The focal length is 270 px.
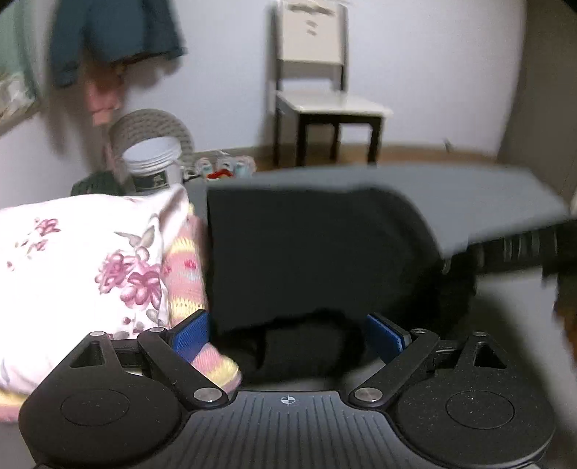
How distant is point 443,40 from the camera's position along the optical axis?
46.48 inches

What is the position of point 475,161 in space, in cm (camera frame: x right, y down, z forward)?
(147.9, -60.6, 177.8)

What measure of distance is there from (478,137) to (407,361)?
2.36 metres

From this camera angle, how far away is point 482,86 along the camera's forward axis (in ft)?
4.65

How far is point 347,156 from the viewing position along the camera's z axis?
1533mm

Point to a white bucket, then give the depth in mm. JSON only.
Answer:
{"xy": [153, 172], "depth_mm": 945}

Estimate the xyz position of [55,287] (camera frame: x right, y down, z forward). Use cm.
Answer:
(-12.5, 2.6, 10.6)

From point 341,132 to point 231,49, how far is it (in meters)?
0.76

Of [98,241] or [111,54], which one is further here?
[111,54]

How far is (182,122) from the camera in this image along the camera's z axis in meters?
1.24

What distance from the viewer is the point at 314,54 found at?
1099 millimetres

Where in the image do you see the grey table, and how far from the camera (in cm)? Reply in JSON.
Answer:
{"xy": [471, 194], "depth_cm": 36.1}

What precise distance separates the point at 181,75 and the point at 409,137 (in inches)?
54.78

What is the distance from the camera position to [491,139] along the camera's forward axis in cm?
175.2

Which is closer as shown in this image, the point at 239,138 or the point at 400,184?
the point at 400,184

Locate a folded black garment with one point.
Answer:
(310, 252)

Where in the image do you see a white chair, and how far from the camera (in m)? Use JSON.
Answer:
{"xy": [318, 103], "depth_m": 0.981}

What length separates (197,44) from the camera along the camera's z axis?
39.38 inches

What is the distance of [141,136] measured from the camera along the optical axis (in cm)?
116.6

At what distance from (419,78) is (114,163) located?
172.3cm
